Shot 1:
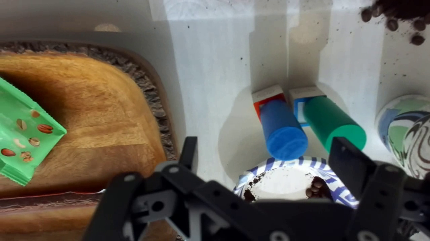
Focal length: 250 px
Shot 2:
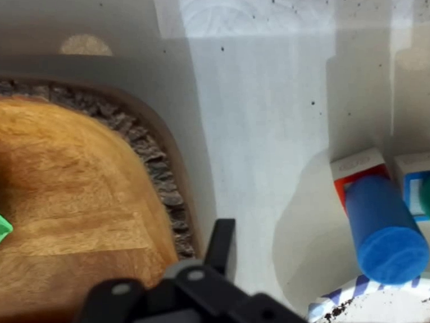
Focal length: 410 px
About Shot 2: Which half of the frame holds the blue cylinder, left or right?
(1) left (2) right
2
